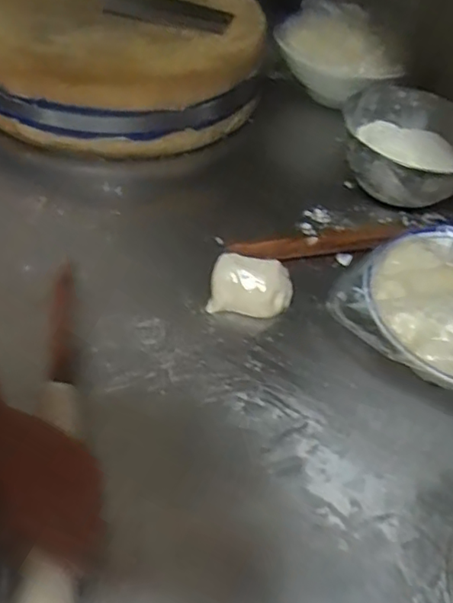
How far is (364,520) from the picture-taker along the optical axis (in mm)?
501

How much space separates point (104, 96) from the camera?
2.491 ft

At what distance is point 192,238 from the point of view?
740mm

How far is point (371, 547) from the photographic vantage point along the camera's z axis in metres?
0.483

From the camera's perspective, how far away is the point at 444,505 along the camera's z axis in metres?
0.513

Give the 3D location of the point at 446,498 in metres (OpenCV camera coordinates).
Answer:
(0.202, 0.181, 0.517)

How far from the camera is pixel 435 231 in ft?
2.141

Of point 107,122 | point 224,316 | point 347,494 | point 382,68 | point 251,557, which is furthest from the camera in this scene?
point 382,68

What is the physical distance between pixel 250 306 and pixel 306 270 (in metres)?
0.110

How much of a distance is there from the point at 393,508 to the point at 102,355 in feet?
1.054

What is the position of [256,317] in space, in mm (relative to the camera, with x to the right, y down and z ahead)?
(34, 20, 655)

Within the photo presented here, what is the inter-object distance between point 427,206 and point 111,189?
43.4 cm

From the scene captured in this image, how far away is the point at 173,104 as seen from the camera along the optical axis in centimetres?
80.6

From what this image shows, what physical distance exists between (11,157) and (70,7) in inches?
9.72

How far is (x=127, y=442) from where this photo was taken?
0.513 m

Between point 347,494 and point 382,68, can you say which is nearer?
point 347,494

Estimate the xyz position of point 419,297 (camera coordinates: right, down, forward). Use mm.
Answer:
(184, -3, 552)

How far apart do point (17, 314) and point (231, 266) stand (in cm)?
25.6

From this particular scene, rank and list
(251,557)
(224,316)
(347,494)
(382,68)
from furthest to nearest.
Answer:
(382,68) → (224,316) → (347,494) → (251,557)

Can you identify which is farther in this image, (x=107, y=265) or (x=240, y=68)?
(x=240, y=68)

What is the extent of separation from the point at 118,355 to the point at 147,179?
1.059 feet

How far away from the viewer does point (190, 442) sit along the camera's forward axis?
529mm

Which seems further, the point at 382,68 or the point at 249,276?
the point at 382,68
